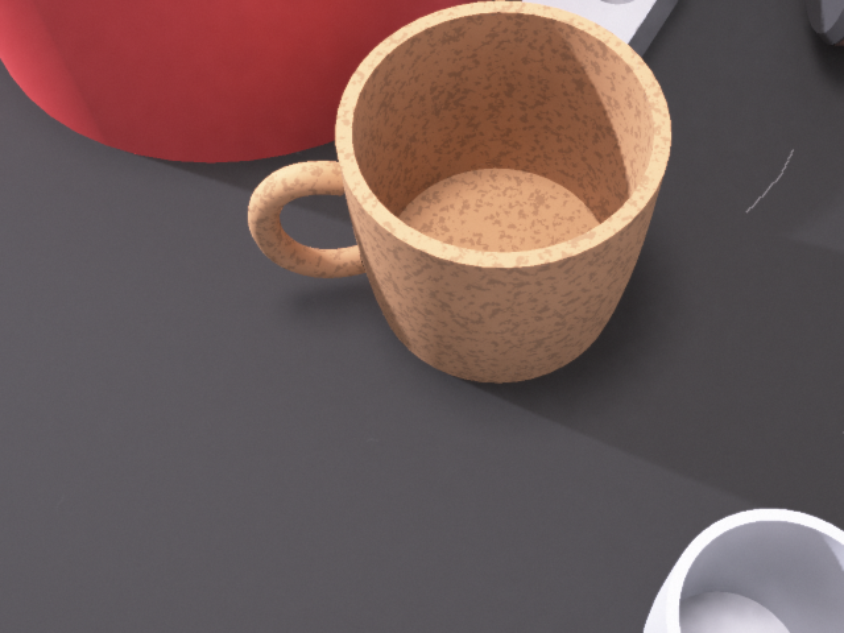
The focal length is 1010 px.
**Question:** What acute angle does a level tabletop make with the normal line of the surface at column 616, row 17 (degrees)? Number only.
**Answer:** 90

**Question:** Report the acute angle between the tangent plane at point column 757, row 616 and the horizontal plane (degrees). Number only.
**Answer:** 0

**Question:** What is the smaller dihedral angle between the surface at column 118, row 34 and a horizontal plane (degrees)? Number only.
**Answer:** 90

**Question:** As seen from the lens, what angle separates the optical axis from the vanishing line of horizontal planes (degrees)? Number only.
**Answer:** 62

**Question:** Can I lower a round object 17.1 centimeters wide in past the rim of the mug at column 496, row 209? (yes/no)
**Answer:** No

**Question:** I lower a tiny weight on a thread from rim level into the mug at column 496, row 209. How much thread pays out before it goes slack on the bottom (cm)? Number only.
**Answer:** 7.6

